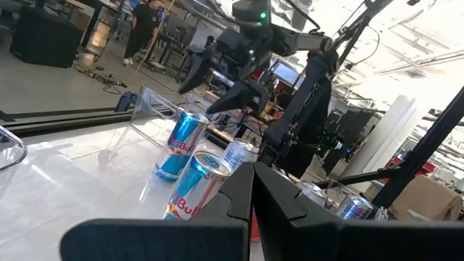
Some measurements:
How far is the blue-silver can seen at (187, 133) from the end of the gripper fingers?
a. 625 mm
b. 332 mm
c. 176 mm
b.
